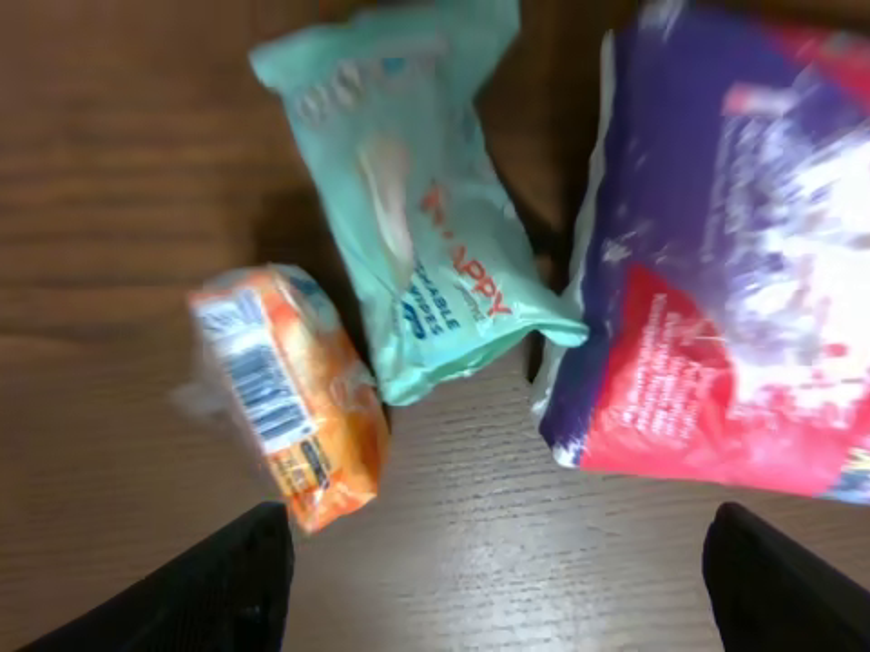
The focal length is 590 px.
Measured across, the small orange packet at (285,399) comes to 4.0 centimetres.
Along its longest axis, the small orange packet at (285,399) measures 7.7 centimetres.
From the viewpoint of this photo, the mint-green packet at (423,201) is 16.6 centimetres away.
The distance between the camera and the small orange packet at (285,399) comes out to 16.5 centimetres.
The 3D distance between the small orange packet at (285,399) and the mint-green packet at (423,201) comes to 6.8 centimetres.
